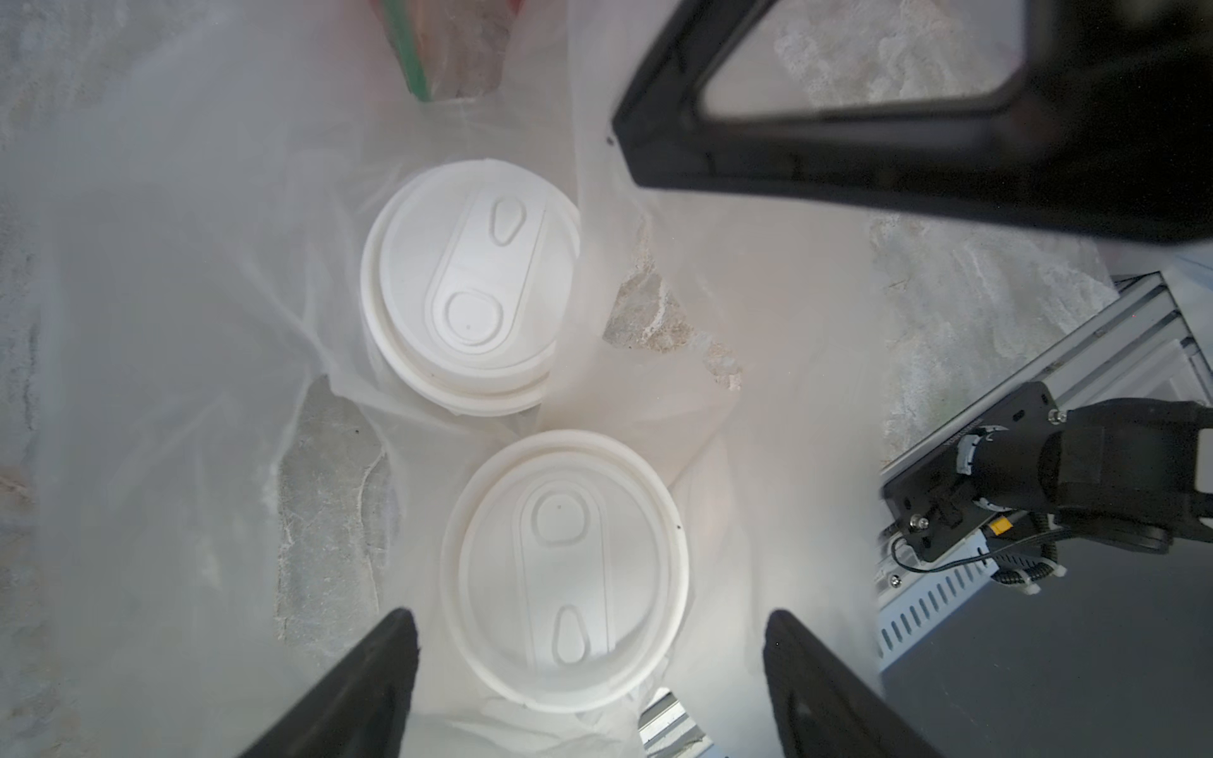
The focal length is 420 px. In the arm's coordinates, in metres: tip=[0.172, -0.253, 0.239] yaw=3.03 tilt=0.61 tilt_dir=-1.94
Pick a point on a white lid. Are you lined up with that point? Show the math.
White lid: at (566, 543)
Spot straight below the gripper: (574, 567)
Gap right in the picture ≈ -0.002 m
Gap up in the picture ≈ 0.007 m
Picture right, in the arm's axes = (cos(yaw), sin(yaw)) = (cos(3.03), sin(3.03)) = (-0.994, 0.111)
Picture up, in the arm's axes = (-sin(yaw), cos(yaw)) = (-0.111, -0.994)
Move = gap right * picture right + gap up * picture up = -0.002 * (-0.994, 0.111) + 0.007 * (-0.111, -0.994) = (0.001, -0.007) m
Target = tip + move = (0.172, -0.253) + (0.001, -0.007) = (0.173, -0.260) m
Length of the move = sqrt(0.001^2 + (-0.007)^2) = 0.007 m
Lined up (within 0.02 m)? 0.007 < 0.02, so yes
